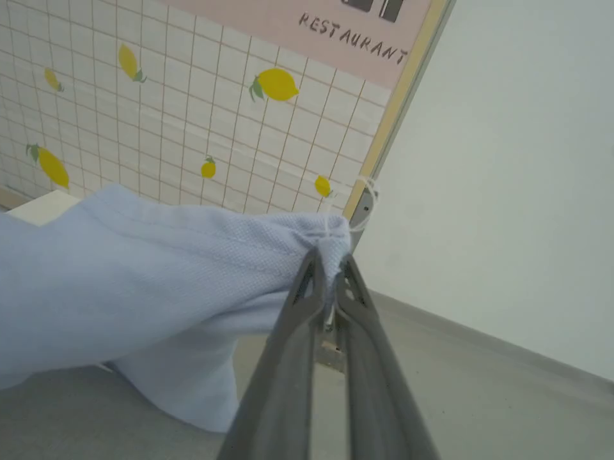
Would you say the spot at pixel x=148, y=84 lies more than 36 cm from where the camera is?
yep
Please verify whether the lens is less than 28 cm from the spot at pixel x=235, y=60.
nope
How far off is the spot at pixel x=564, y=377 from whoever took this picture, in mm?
971 mm
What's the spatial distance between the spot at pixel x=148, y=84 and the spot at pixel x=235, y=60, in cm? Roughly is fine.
19 cm
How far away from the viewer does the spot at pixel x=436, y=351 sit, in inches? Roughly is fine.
37 in
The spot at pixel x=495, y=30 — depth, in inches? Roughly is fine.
22 in
